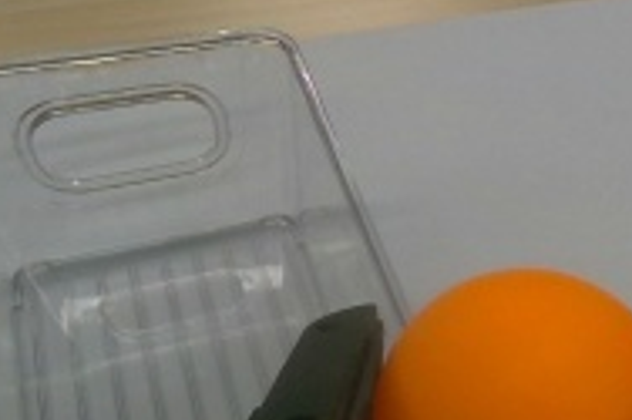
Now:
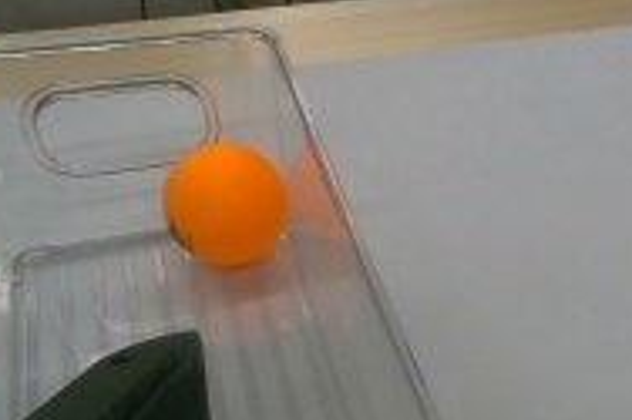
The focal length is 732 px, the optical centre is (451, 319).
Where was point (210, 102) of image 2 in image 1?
[219, 111]
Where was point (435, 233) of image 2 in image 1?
[454, 237]
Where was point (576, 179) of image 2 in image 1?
[598, 173]
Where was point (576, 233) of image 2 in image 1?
[599, 235]
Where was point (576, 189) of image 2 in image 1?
[598, 185]
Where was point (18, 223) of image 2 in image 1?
[15, 236]
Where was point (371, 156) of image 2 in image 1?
[383, 147]
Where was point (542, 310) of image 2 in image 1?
hidden
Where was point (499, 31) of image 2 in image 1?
out of view
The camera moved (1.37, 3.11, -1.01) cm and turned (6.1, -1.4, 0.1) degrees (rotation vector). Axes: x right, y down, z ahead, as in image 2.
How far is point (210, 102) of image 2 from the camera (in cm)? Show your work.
Match in image 1: (219, 111)
Lens distortion: small
Corrected for the turn = (219, 111) rotated by (-6.1, 1.4, -0.1) degrees = (244, 195)
Disparity in y = 195 − 102 = 93 px
Pixels from centre = 195 − 319 = -124 px
Depth = (focal length × move down − pixels from centre × move ahead) / disparity = (732 × 3.11 − (-124) × (-1.01)) / 93 = (2276.52 − 125.24) / 93 = 2151.28 / 93 = 23.1 cm
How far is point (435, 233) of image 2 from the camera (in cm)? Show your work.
Match in image 1: (454, 237)
Lens distortion: small
Corrected for the turn = (454, 237) rotated by (-6.1, 1.4, -0.1) degrees = (472, 315)
Disparity in y = 315 − 233 = 82 px
Pixels from centre = 315 − 319 = -4 px
Depth = (focal length × move down − pixels from centre × move ahead) / disparity = (732 × 3.11 − (-4) × (-1.01)) / 82 = (2276.52 − 4.04) / 82 = 2272.48 / 82 = 27.7 cm
